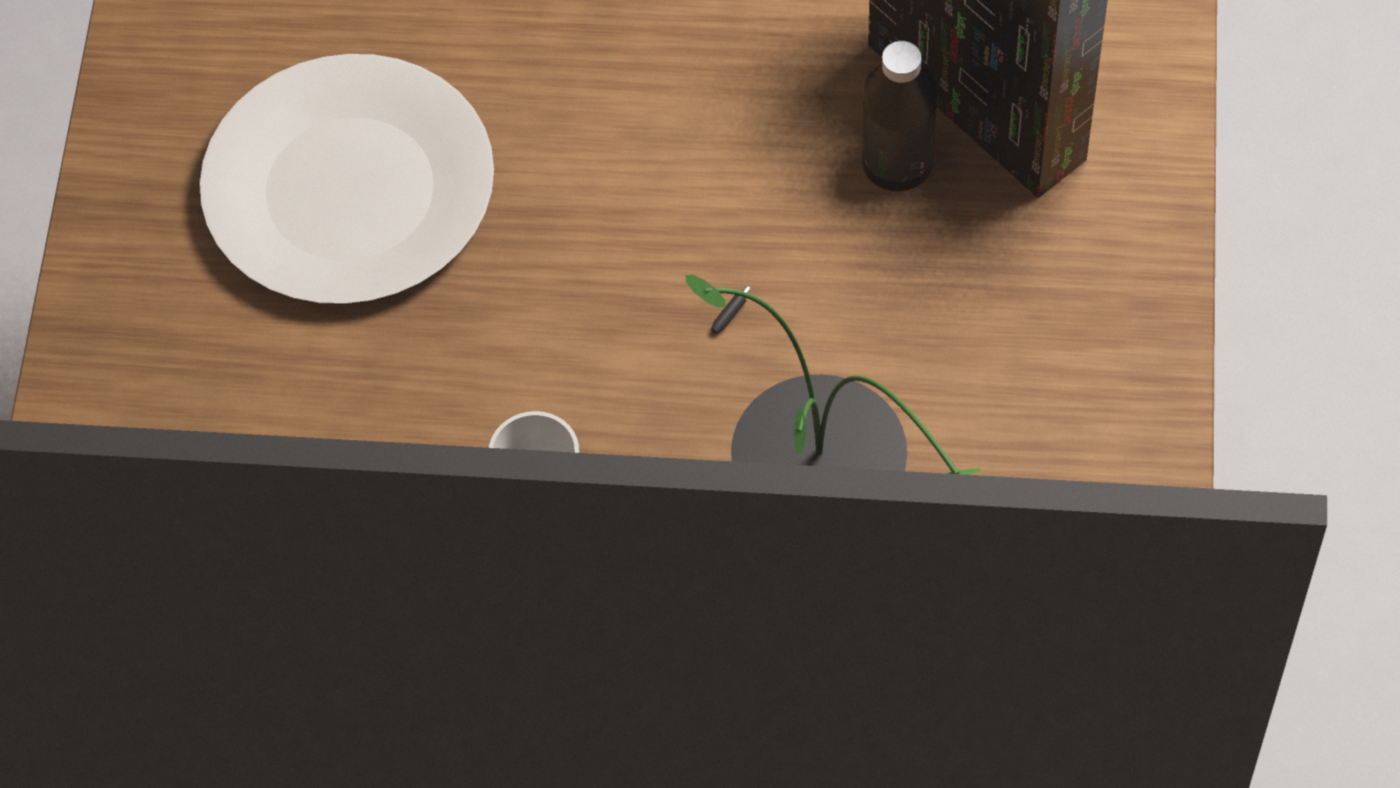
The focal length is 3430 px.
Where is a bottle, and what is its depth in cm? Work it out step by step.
Position in the image: (899, 120)
Edges: (863, 115), (935, 117)
Apparent span = sqrt((935 - 863)^2 + (117 - 115)^2) = 72 px
True span ≈ 5.7 cm
Distance from the camera = focal length * true span / apparent span = 3430 * 5.7 / 72 = 271.5 cm
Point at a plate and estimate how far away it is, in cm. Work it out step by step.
Position in the image: (346, 178)
Edges: (201, 178), (492, 178)
Apparent span = 492 - 201 = 291 px
True span ≈ 23.8 cm
Distance from the camera = focal length * true span / apparent span = 3430 * 23.8 / 291 = 280.5 cm
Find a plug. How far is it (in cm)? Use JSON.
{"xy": [729, 312], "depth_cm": 274.1}
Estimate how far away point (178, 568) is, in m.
2.195
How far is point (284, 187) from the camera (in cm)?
281.7
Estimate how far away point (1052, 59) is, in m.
2.621
